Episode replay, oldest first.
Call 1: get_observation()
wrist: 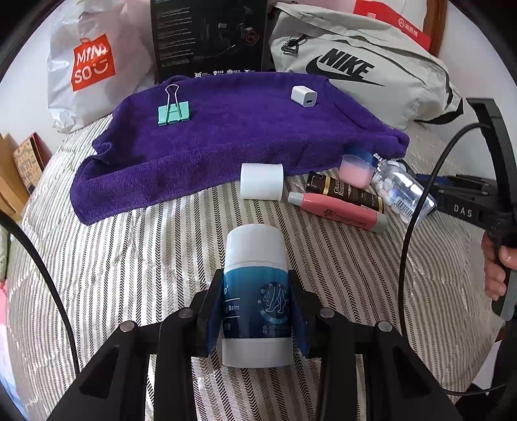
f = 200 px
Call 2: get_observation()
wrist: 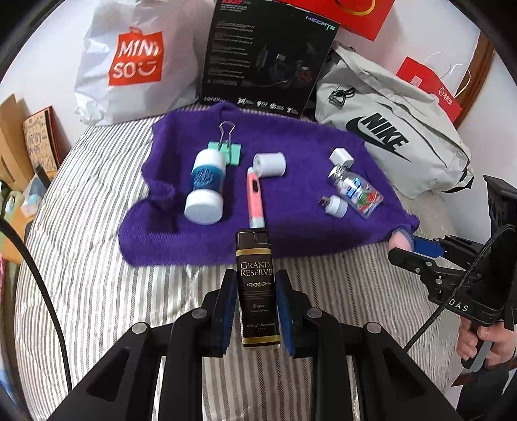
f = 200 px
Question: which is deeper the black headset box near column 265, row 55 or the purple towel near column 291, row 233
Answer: The black headset box.

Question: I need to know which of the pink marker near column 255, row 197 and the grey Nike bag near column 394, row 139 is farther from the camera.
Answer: The grey Nike bag.

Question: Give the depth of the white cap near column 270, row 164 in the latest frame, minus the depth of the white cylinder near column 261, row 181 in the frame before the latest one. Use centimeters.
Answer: 8.6 centimetres.

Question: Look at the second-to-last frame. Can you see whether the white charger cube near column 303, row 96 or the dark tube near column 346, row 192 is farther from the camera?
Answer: The white charger cube.

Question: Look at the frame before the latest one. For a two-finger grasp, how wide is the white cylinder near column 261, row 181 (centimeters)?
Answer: ~3.1 centimetres.

